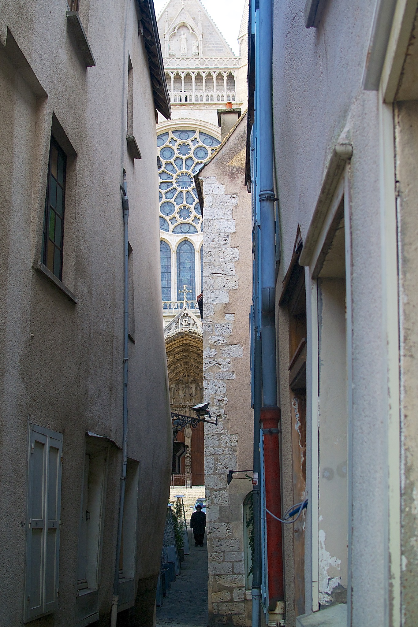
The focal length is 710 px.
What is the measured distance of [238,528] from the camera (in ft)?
33.7

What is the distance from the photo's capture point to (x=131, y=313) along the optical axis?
839cm

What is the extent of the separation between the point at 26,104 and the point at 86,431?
2.53 metres

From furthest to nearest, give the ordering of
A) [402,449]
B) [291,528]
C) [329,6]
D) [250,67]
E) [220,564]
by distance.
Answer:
[220,564]
[250,67]
[291,528]
[329,6]
[402,449]

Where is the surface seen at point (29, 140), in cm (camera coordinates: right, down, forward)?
(-111, -107, 442)

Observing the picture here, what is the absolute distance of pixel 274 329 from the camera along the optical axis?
16.0ft

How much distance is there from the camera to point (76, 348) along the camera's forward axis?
5.46 m

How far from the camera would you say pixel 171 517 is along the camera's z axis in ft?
55.9

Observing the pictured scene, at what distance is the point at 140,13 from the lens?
9.35 meters

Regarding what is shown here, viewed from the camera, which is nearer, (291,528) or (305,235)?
(305,235)

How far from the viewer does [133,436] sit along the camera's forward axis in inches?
303

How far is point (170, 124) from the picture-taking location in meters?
33.5

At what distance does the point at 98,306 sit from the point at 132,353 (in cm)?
185

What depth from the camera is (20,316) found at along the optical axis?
4098 mm

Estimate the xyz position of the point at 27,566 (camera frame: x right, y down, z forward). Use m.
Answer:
(-1.05, 1.46, 4.12)

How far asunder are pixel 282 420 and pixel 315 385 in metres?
1.76

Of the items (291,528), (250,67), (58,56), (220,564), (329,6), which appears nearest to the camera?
(329,6)

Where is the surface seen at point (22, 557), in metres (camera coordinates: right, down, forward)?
(-1.05, 1.37, 4.01)

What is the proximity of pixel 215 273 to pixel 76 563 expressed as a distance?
6.63 m

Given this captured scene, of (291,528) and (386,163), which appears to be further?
(291,528)

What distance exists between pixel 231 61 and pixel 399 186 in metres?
35.7

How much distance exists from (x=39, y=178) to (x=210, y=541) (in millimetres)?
7194
